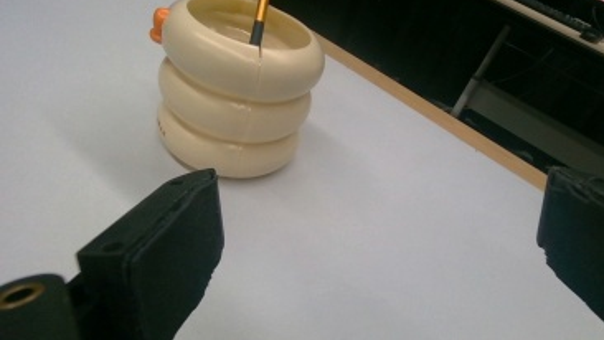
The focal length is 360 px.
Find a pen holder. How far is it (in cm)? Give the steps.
Pixel: (236, 85)
Endpoints: (160, 65), (309, 109)
Apparent span = sqrt((309 - 160)^2 + (109 - 65)^2) = 155 px
True span ≈ 9.7 cm
Depth = focal length * true span / apparent span = 360 * 9.7 / 155 = 22.5 cm
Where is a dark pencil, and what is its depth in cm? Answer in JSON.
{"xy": [258, 25], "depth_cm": 23.7}
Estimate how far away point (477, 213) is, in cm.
33.3
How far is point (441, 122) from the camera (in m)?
0.50
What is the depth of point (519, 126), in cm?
169.5
